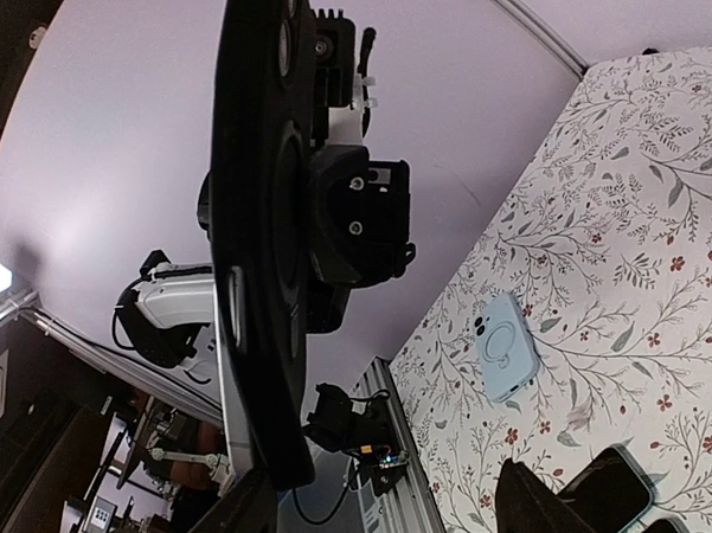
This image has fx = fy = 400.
As seen from the camera, a string stretched from the gripper to the black phone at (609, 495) would run in which direction, left or right?
A: right B: left

A

If x were measured leftward from the right edge, which of the black phone and the image centre would have the higher x, the centre or the object?
A: the centre B: the object

A

